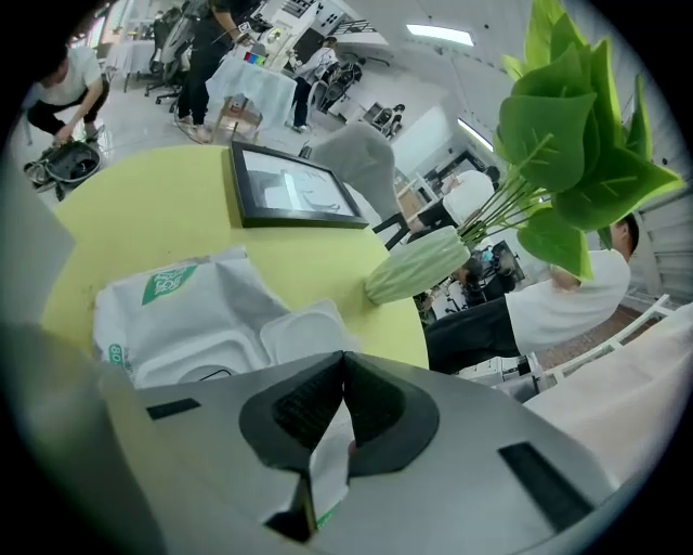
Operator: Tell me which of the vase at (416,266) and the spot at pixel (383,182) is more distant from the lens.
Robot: the spot at pixel (383,182)
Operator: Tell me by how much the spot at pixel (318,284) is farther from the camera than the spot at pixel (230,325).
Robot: 97 mm
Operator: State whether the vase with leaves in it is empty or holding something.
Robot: Holding leafy stems.
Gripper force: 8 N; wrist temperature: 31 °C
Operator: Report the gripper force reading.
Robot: 8 N
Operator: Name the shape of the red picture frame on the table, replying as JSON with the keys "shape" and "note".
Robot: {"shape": "rectangular", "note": "The frame is black, not red."}
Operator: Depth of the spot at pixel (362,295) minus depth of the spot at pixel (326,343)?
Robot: 61 mm
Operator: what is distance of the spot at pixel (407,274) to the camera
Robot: 164 mm
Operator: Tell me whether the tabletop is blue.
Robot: No, it's yellow-green.
